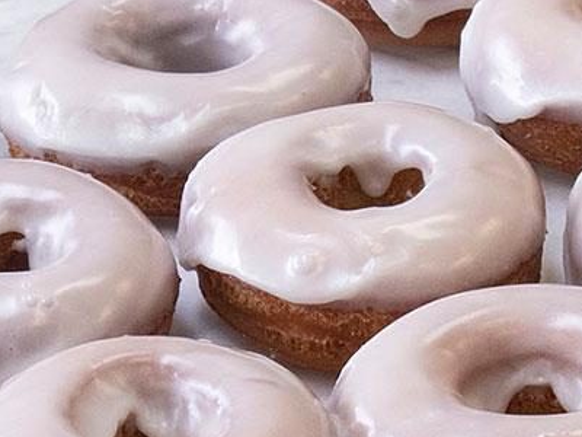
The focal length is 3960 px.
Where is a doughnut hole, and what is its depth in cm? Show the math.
Location: (178, 40)
Opposite edges: (99, 40), (258, 42)
Span in pixels = sqrt((258 - 99)^2 + (42 - 40)^2) = 159 px
Actual span ≈ 3.5 cm
Depth = focal length * actual span / span in pixels = 3960 * 3.5 / 159 = 87.2 cm
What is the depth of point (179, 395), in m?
0.753
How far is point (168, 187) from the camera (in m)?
0.840
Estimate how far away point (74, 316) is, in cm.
78.0
